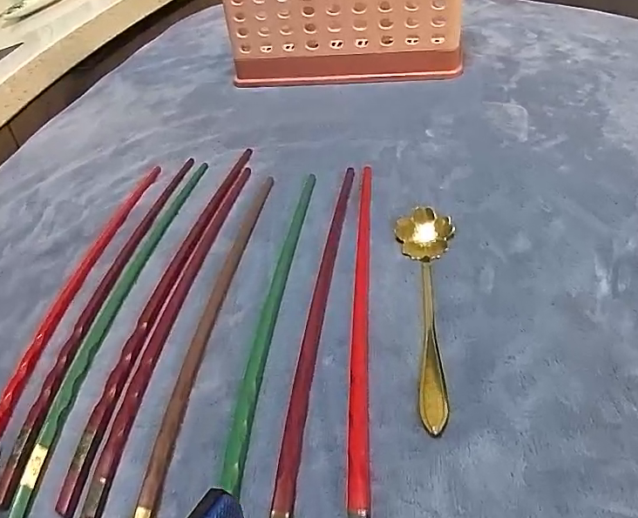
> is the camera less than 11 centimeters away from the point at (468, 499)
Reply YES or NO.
NO.
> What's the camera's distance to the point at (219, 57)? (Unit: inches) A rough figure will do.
20 inches.
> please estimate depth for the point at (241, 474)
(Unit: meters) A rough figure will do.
0.19 meters.
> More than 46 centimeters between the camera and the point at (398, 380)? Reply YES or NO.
NO.
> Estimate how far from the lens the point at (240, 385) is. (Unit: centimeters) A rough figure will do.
22 centimeters.
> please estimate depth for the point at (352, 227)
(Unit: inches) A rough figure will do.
11 inches.
